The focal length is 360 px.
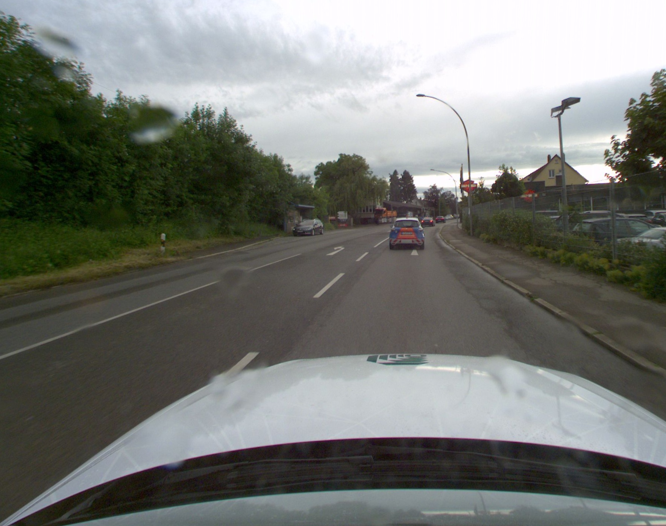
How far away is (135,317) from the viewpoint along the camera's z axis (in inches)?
259

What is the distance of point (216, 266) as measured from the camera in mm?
13062

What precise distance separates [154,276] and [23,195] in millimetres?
6877

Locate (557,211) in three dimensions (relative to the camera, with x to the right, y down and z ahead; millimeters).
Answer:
(6105, -1328, 8968)

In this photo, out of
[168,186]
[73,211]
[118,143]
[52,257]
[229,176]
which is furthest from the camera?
[229,176]

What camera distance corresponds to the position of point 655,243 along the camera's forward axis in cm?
530

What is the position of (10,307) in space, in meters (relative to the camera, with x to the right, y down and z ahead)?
(-5.87, 0.73, 8.06)

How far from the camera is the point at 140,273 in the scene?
1219 cm

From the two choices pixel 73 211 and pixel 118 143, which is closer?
pixel 73 211

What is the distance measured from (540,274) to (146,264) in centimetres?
1195

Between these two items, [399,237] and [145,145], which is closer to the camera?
[399,237]

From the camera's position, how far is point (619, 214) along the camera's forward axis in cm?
681

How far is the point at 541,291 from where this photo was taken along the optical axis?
6.46 meters

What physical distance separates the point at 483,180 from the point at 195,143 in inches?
2402

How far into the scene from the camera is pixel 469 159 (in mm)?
23784

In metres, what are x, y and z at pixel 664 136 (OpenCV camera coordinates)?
(7.57, -2.79, 6.95)

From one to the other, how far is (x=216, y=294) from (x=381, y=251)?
30.0 feet

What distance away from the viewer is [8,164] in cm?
1207

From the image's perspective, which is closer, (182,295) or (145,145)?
(182,295)

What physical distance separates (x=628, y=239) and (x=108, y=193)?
18.6 m

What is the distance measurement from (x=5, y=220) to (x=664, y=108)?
1923 cm

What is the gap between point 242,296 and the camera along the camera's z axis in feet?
25.1

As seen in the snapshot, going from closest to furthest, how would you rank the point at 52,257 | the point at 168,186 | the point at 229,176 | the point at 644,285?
1. the point at 644,285
2. the point at 52,257
3. the point at 168,186
4. the point at 229,176
